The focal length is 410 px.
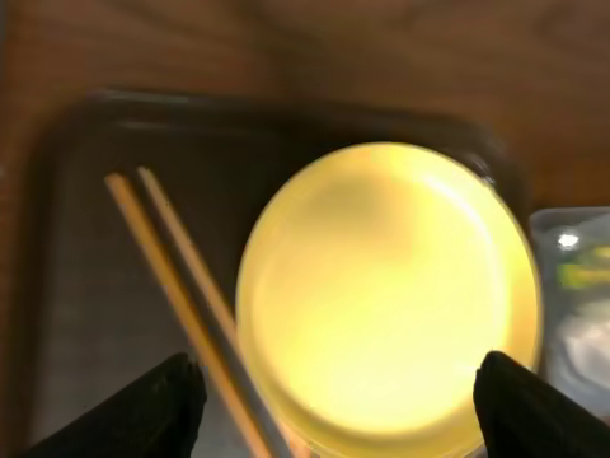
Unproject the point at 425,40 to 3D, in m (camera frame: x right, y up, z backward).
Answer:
(0.088, 0.138, -0.296)

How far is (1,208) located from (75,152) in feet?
0.147

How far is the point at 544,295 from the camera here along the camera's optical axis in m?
0.256

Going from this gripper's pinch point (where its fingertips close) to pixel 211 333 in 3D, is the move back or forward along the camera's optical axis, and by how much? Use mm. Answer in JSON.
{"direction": "forward", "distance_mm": 132}

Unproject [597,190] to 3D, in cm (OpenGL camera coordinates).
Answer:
(22.7, 3.0, -30.2)

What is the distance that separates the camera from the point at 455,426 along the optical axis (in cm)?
23.5

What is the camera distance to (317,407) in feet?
0.748

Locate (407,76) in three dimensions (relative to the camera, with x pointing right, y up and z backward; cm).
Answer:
(7.2, 10.7, -28.6)

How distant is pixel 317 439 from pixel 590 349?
0.587 feet

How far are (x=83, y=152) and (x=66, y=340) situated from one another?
0.099 metres

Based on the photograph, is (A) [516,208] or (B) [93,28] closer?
(B) [93,28]

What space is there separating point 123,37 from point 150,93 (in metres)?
0.039

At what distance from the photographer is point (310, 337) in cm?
23.6

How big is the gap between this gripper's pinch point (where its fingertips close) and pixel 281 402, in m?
0.137

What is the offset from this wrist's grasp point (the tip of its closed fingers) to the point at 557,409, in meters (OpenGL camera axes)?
(0.038, 0.003, 0.028)

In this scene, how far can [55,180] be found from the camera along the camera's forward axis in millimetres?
227

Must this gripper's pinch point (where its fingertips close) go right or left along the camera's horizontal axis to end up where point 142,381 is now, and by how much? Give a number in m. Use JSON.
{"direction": "left", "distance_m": 0.035}

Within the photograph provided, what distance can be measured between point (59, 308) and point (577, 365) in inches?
11.82

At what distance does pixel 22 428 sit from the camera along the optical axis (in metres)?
0.203

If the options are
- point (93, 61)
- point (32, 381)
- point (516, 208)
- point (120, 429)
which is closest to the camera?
point (120, 429)

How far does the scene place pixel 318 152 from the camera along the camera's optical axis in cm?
26.1

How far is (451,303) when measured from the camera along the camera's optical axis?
0.842 ft

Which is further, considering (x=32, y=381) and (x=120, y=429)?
(x=32, y=381)

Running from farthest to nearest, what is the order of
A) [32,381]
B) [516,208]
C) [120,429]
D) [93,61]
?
[516,208] > [93,61] > [32,381] > [120,429]

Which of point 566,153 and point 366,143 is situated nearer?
point 366,143

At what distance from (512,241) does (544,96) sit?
0.444 feet

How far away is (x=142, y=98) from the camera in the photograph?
245 mm
